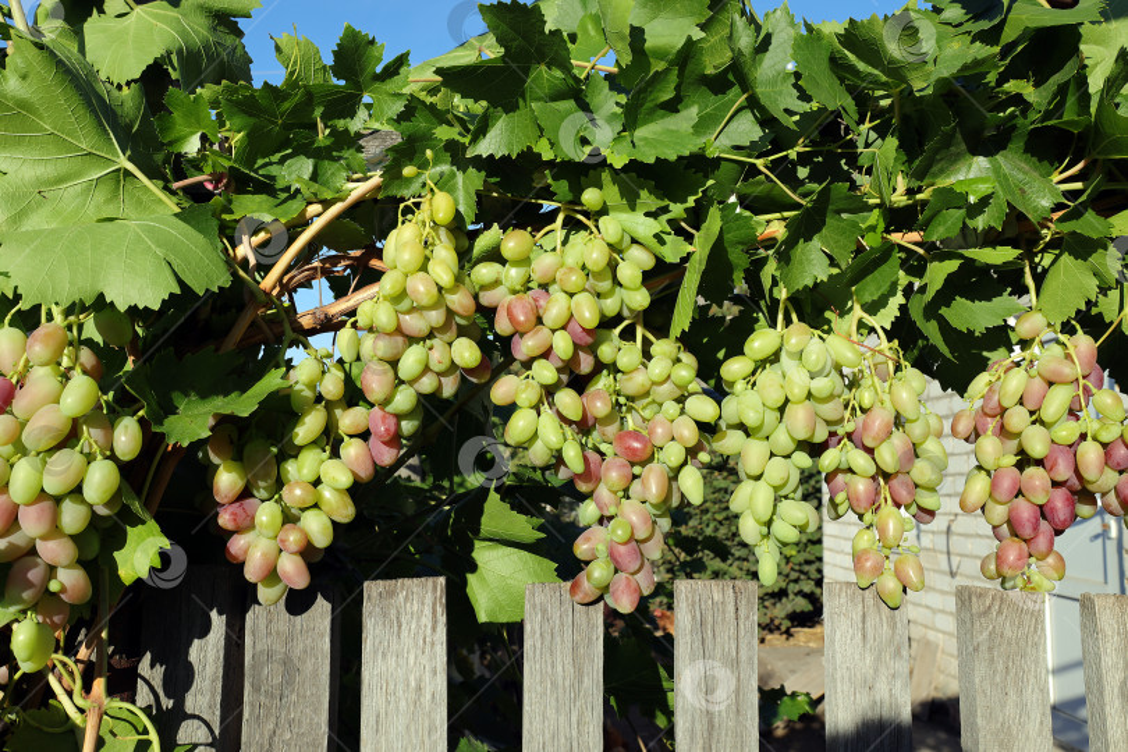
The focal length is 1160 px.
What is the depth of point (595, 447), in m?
0.974
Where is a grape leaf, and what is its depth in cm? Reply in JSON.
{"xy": [198, 392], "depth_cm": 90.2}
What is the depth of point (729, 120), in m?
0.949
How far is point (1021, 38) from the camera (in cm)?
92.2
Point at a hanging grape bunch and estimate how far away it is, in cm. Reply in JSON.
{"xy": [596, 393], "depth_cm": 93.6}
